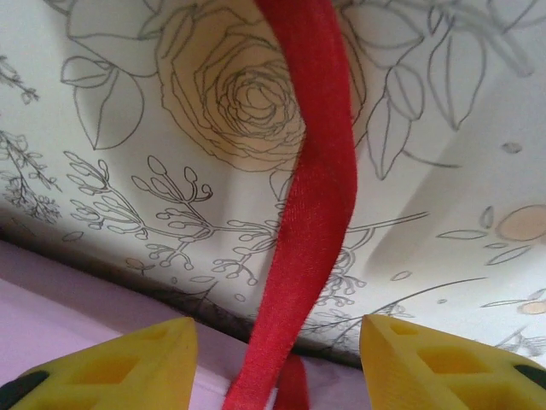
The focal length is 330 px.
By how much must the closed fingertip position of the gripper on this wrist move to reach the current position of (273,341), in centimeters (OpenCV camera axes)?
(-0.2, 0.6, 0.8)

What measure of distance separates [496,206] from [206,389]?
10.9 cm

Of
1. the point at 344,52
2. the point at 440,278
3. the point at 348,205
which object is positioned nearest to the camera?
the point at 344,52

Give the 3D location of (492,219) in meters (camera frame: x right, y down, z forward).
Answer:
(0.049, 0.003, 0.074)

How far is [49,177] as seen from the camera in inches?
3.63

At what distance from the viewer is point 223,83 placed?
2.38 inches

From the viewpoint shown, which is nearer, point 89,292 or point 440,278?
point 440,278

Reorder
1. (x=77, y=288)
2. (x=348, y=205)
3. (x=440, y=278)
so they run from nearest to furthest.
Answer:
(x=348, y=205) < (x=440, y=278) < (x=77, y=288)

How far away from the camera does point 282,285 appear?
3.57 inches

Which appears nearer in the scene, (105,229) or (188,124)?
(188,124)

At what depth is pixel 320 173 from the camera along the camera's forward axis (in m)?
0.070

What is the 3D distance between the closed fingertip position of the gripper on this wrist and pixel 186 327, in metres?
0.026

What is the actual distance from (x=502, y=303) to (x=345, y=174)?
0.239ft

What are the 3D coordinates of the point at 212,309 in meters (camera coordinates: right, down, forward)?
(-0.028, 0.046, 0.145)

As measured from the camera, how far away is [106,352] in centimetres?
7.1

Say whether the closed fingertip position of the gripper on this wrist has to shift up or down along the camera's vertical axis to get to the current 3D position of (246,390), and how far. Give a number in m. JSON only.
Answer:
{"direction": "down", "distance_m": 0.030}

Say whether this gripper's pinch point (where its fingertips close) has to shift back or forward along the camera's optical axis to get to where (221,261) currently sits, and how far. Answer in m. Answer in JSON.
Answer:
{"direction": "forward", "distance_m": 0.018}

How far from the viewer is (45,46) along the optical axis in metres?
0.061

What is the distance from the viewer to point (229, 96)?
62 millimetres

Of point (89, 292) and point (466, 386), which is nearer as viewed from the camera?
point (466, 386)

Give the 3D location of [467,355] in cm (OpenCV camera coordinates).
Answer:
(4.0, 3.1, 6.9)

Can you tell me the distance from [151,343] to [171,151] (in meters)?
0.044

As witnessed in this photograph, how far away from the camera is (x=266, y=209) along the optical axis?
0.086m

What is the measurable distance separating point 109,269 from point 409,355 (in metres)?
0.114

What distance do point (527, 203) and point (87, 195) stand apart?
0.110 metres

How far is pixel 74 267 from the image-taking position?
0.450 feet

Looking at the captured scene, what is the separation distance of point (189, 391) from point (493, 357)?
7.2cm
